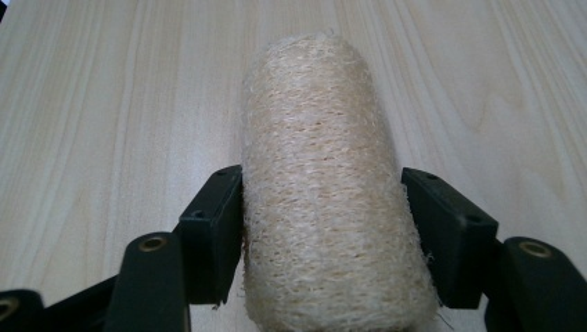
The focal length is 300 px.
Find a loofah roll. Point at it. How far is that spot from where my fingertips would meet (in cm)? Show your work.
Where the fingertips would meet: at (316, 188), depth ~ 11.2 cm
Loofah roll: at (337, 277), depth ~ 6.4 cm
Forward = object depth - fingertip depth = 6.4 - 11.2 = -4.8 cm
Right of the fingertips ~ 0.0 cm
Down from the fingertips ~ 1.5 cm
Straight-line distance = sqrt(forward**2 + right**2 + down**2) = sqrt((-4.8)**2 + 0.0**2 + 1.5**2) = 5.0 cm
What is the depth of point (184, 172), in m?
0.126
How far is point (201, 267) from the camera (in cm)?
7.0
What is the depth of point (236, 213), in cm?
8.2
